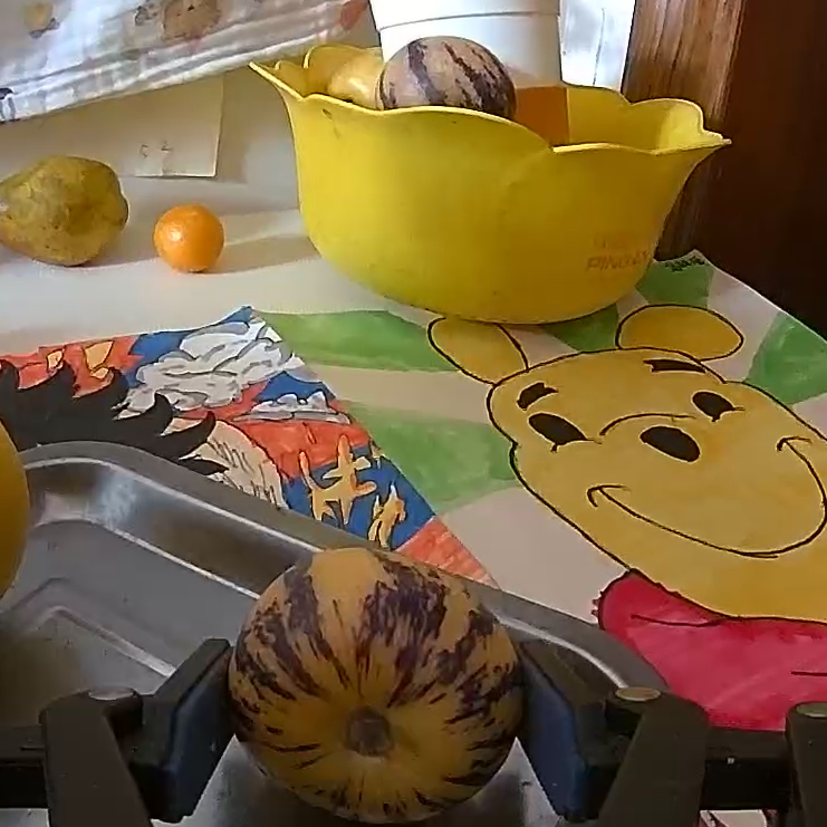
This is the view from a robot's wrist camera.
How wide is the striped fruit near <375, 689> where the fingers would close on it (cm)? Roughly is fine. 5 centimetres
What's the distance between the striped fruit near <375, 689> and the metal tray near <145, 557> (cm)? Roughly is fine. 12 centimetres
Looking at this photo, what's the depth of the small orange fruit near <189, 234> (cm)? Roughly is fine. 38 centimetres
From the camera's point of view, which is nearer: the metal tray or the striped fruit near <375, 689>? the striped fruit
